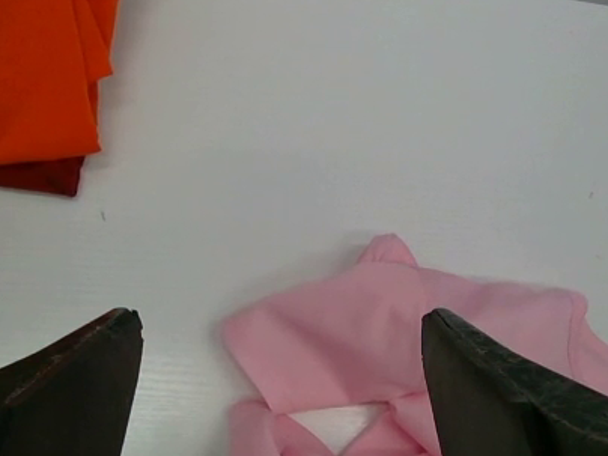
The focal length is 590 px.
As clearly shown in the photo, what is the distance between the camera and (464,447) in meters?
0.109

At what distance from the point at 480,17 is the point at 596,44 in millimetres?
109

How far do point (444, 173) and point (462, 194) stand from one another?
0.068 ft

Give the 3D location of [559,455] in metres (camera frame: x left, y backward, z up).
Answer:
(-0.031, -0.070, -0.028)

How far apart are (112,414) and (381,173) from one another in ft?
1.087

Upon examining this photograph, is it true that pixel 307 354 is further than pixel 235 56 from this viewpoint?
No

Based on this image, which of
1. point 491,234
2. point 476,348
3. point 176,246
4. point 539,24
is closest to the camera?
point 476,348

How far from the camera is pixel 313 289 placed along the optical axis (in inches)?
13.83

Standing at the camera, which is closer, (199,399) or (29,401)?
(29,401)

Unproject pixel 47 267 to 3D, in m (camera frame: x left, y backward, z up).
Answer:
(0.160, -0.365, -0.025)

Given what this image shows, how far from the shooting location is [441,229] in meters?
0.425

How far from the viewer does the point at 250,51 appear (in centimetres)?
44.7

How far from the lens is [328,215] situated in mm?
412

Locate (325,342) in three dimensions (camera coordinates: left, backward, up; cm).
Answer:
(-1.3, -35.0, -6.9)

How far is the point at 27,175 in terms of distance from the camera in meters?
0.373

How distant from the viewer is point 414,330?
0.350 m

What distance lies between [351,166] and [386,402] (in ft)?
0.550

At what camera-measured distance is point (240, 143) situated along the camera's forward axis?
0.419 meters

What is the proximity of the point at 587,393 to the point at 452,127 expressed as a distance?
0.389m

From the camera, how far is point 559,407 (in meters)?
0.081

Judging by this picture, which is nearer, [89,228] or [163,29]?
[89,228]

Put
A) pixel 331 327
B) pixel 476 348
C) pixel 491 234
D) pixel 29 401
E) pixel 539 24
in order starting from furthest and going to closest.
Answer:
pixel 539 24
pixel 491 234
pixel 331 327
pixel 476 348
pixel 29 401

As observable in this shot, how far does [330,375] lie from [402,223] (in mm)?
126
